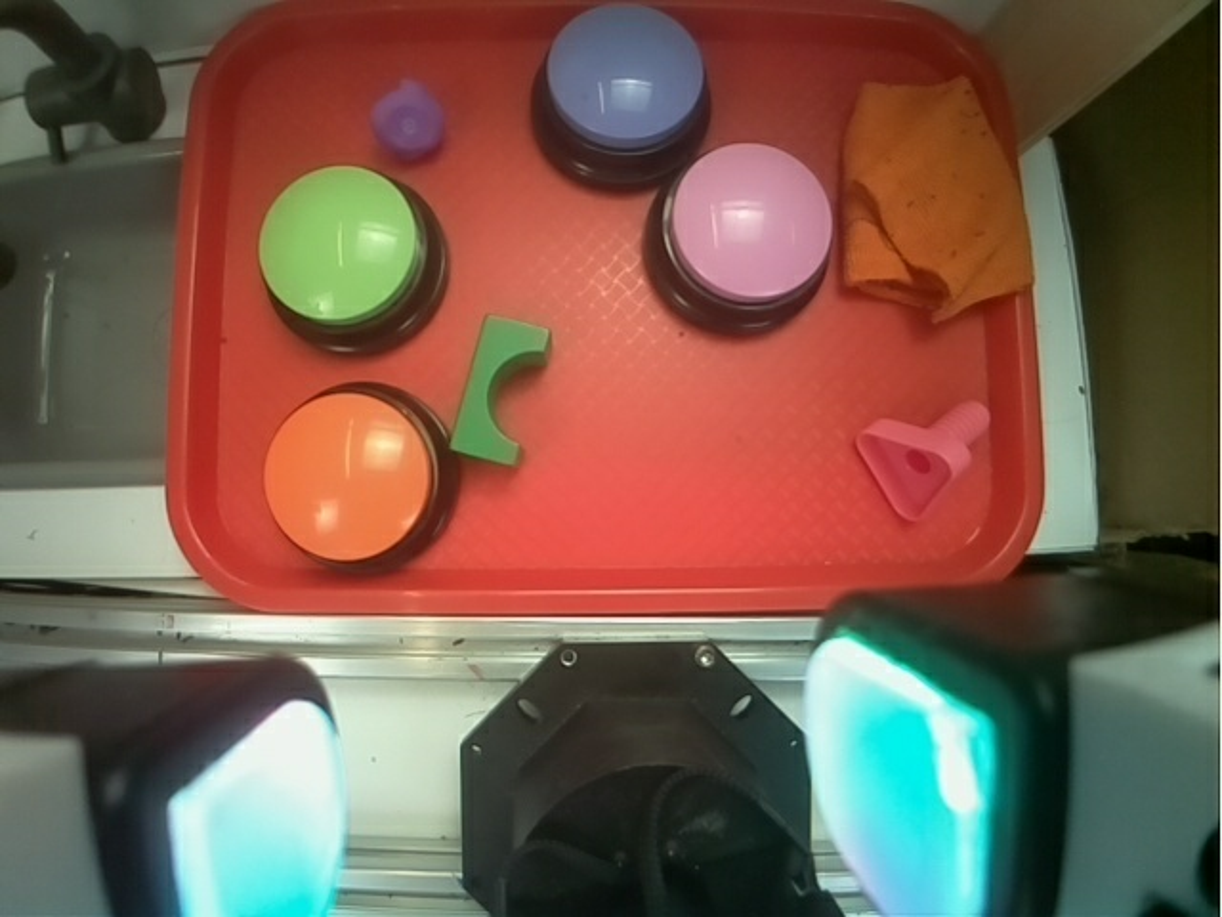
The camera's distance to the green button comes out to 10.2 inches.
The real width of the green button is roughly 2.7 inches.
